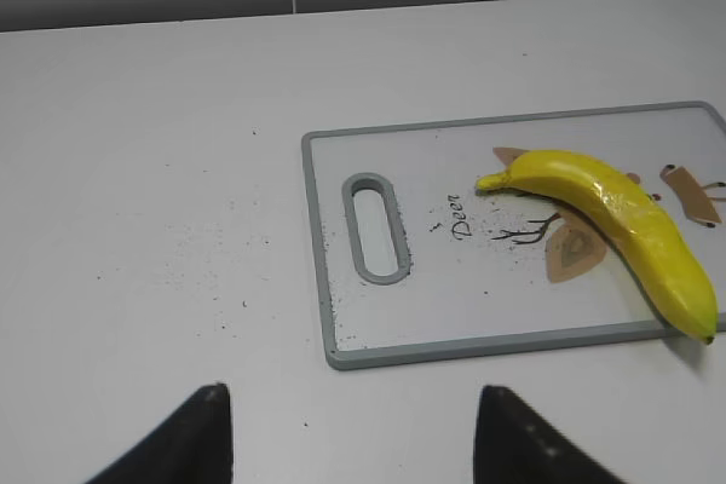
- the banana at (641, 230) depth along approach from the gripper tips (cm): 28
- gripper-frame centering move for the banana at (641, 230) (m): right 0.19, down 0.04
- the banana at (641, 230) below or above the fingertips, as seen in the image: above
